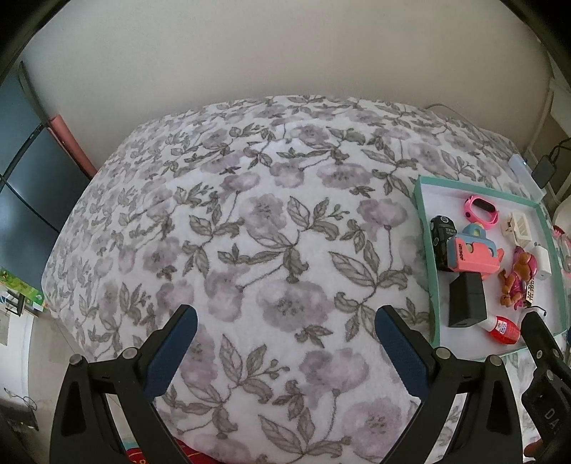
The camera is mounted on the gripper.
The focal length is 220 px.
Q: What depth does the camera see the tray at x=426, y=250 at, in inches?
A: 8.6
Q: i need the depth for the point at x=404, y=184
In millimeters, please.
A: 277
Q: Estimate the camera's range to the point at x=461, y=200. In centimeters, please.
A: 24.5
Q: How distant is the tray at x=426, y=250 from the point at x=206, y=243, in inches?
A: 11.0
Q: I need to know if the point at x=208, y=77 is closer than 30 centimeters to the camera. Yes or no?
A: no
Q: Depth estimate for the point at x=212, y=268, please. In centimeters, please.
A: 26.7
